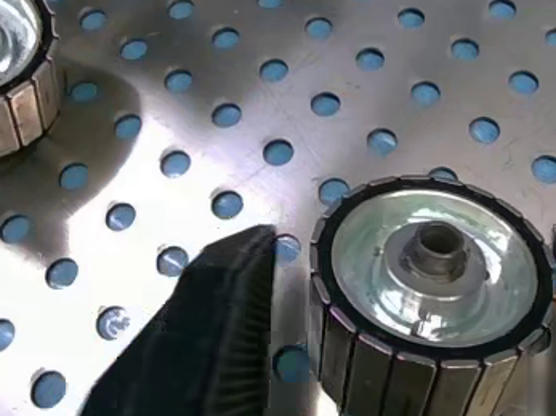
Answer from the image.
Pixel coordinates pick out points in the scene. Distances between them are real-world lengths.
> Calculate the distance from the spot at (430, 296) to the spot at (338, 45). Roughly is fine.
They're about 7 centimeters apart.
> How far would I have to move to get from the spot at (36, 159) to the spot at (167, 160) in a straight line? Roughly is fine.
It's about 3 centimeters.
> Can you tell me which is farther away, the spot at (101, 381) or the spot at (21, 223)?
The spot at (21, 223) lies farther out.
> What is the distance between the spot at (120, 269) and the spot at (101, 381), measured point to point? Roughly is fine.
Straight line: 5 centimeters.
